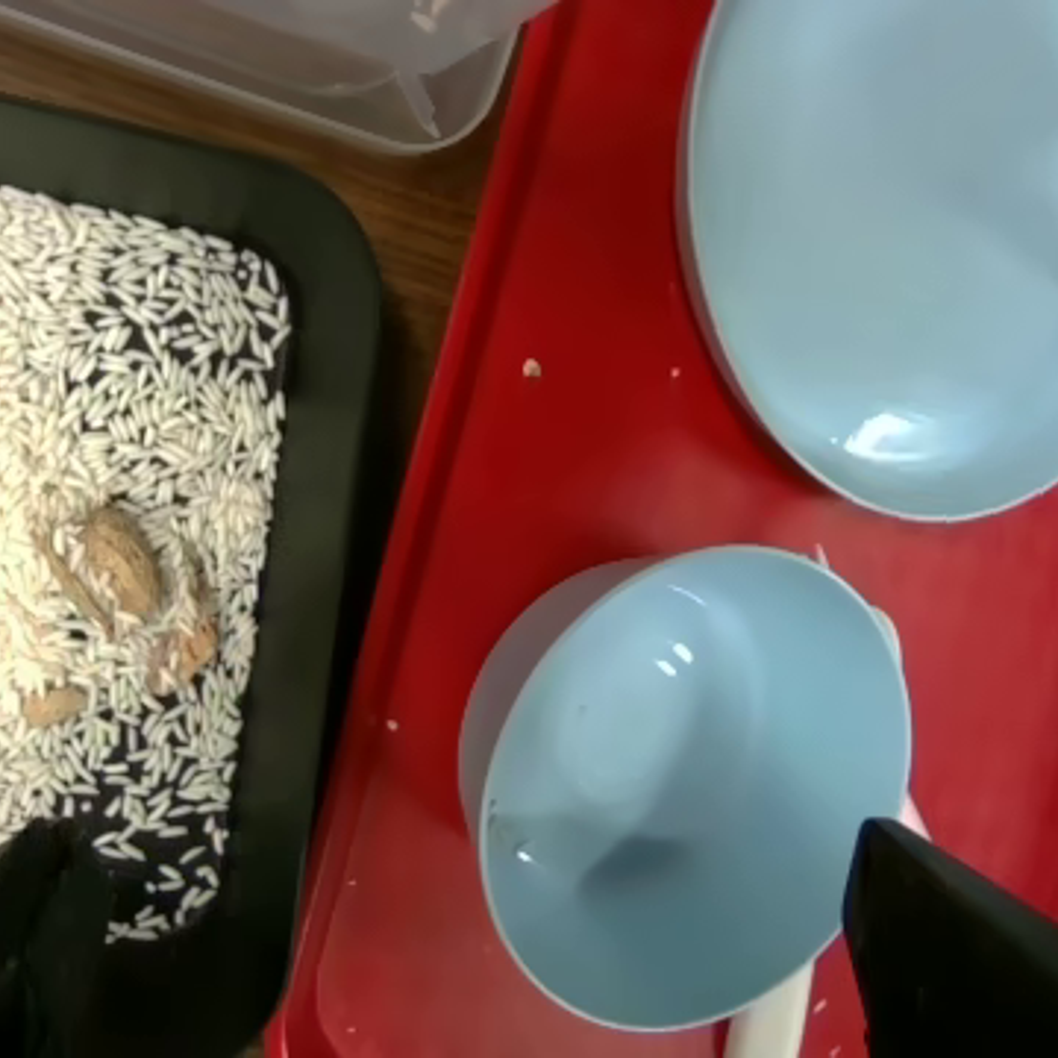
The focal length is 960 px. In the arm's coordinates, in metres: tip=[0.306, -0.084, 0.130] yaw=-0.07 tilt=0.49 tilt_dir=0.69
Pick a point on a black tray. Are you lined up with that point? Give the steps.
Black tray: at (315, 415)
Going straight down, the gripper lands at: (263, 607)
Gap right in the picture ≈ 0.010 m
Gap up in the picture ≈ 0.044 m
Picture right, in the arm's axes = (cos(yaw), sin(yaw)) = (cos(-0.07), sin(-0.07)) = (0.998, -0.070)
Picture up, in the arm's axes = (-sin(yaw), cos(yaw)) = (0.070, 0.998)
Move = gap right × picture right + gap up × picture up = 0.010 × (0.998, -0.070) + 0.044 × (0.070, 0.998) = (0.013, 0.043) m
Target = tip + move = (0.306, -0.084) + (0.013, 0.043) = (0.319, -0.041) m
Distance to move = √(0.013² + 0.043²) = 0.045 m
Lined up (within 0.02 m)? 0.045 ≥ 0.02, so no
